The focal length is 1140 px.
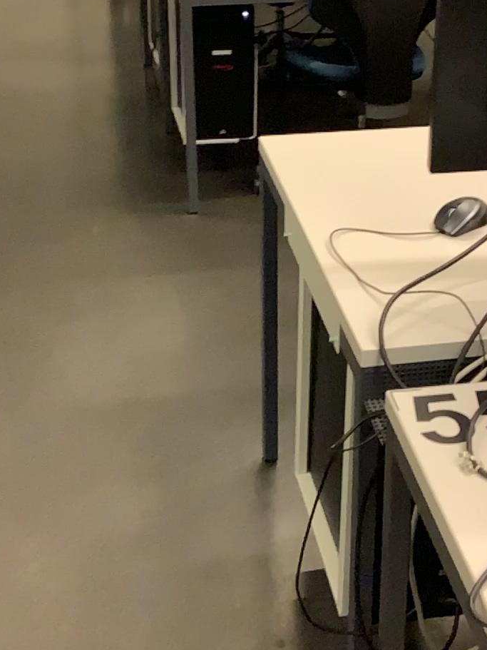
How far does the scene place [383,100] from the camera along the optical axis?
130 inches

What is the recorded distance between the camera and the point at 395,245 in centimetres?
169

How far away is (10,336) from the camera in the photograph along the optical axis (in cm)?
292

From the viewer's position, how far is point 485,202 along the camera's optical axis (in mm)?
1805

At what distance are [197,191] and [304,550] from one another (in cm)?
176

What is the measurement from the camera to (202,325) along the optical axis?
2970mm

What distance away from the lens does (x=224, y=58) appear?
361cm

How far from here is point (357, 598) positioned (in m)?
1.58

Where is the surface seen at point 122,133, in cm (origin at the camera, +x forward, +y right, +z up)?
(424, -45, 72)

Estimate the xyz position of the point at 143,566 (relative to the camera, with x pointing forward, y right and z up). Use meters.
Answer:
(2.19, -0.18, -0.45)

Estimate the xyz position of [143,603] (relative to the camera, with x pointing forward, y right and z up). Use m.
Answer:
(2.10, -0.18, -0.50)

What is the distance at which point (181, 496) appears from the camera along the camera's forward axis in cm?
237

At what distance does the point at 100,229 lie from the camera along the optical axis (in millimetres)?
3484
